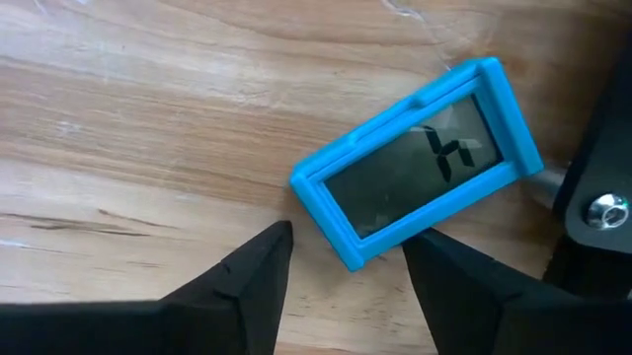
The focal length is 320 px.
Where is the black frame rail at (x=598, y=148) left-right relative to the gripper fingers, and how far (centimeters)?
right: 5.7 centimeters
